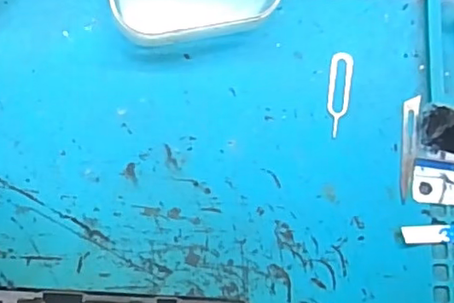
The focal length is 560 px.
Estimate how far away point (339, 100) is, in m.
0.21
